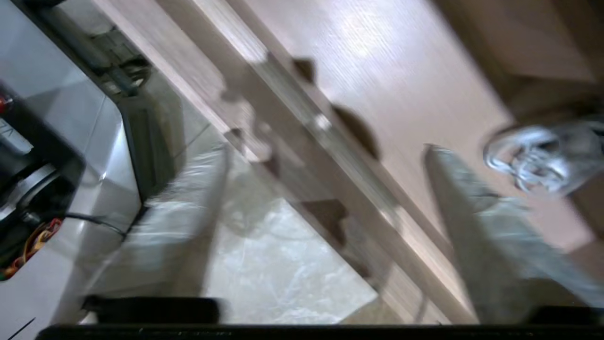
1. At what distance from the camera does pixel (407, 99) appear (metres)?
The depth is 0.311 metres.
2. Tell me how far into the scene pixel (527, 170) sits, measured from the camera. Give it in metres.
That's 0.327 metres.
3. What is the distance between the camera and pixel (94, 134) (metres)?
It's roughly 0.382 metres from the lens.
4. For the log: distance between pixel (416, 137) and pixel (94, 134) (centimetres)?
Somewhere around 38.7 centimetres.
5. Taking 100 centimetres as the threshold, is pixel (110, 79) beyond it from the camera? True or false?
false
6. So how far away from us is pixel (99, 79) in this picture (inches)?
It's 15.2 inches away.
